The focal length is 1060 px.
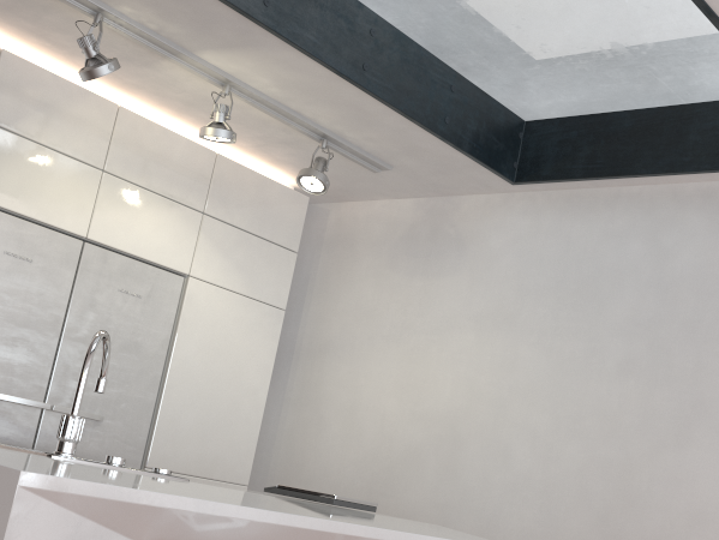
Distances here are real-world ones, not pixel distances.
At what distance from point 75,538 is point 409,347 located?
2891mm

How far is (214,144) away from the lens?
5345mm

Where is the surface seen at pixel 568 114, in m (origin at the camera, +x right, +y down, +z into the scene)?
(0.95, -0.70, 4.81)

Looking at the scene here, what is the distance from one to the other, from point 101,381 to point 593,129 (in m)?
2.47

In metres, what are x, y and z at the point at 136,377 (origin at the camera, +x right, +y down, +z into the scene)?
(-1.01, 0.49, 4.90)

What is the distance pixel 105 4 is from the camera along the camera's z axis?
397cm

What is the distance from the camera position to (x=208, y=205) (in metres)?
5.19

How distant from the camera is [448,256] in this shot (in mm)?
5251

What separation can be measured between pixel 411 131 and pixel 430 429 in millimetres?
1417

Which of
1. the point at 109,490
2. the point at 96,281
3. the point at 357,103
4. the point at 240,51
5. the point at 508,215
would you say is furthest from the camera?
the point at 508,215

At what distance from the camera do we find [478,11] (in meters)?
4.05

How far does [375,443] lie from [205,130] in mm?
1798

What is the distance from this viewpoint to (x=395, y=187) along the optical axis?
17.8 feet

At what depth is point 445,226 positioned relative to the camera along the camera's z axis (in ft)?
17.4

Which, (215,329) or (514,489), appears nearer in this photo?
(514,489)

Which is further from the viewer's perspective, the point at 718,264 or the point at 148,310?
the point at 148,310

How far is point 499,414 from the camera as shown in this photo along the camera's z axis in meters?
4.77

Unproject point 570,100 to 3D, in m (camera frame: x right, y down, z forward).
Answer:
(0.92, -0.74, 4.65)

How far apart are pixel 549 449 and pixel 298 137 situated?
1.82 meters

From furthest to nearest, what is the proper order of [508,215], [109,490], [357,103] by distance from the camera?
[508,215] → [357,103] → [109,490]

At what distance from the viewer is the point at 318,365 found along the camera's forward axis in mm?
5637

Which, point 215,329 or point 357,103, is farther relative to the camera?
point 215,329

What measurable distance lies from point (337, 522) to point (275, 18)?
182cm
